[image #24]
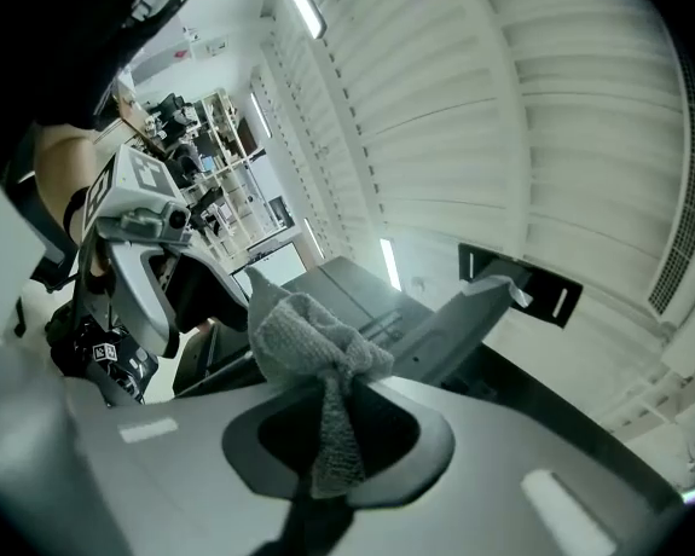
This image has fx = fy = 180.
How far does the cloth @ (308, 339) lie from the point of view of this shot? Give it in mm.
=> 93
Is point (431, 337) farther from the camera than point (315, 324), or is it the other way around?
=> point (431, 337)
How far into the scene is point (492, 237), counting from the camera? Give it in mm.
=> 1210
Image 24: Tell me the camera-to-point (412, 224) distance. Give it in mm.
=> 1971
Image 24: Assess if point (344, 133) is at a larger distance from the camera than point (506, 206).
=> Yes
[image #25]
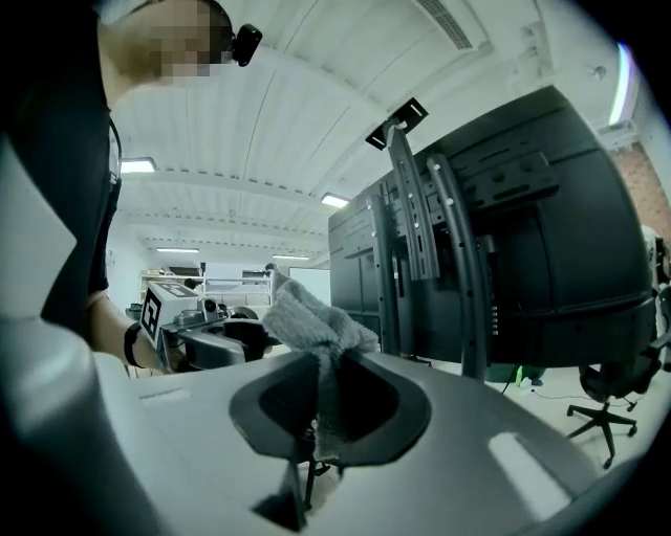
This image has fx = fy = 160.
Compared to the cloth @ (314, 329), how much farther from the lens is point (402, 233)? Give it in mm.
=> 321
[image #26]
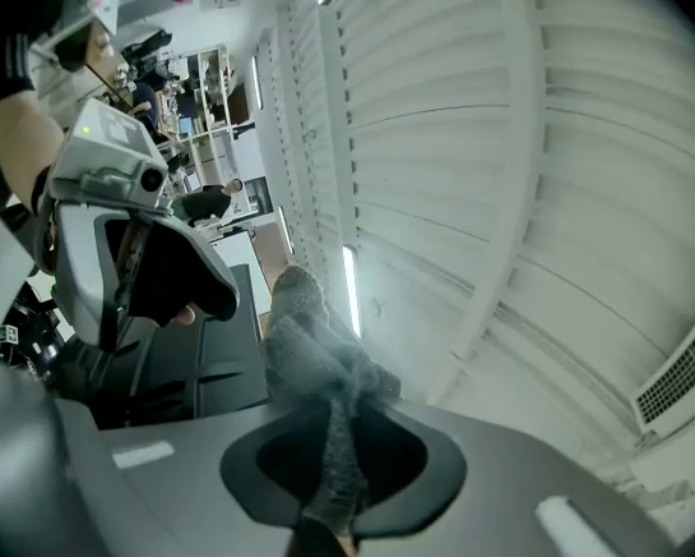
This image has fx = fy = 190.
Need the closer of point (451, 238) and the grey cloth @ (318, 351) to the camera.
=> grey cloth @ (318, 351)
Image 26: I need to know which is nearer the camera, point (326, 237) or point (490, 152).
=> point (490, 152)
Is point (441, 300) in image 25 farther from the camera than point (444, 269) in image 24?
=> No
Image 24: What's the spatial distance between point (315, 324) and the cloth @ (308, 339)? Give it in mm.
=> 12
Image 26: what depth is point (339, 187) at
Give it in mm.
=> 2015
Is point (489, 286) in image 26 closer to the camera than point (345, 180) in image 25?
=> Yes
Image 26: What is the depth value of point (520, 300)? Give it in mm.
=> 858
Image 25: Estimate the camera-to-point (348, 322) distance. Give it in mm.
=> 102
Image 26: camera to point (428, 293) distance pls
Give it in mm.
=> 1543
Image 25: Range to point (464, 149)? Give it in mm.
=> 319
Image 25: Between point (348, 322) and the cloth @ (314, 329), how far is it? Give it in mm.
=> 23
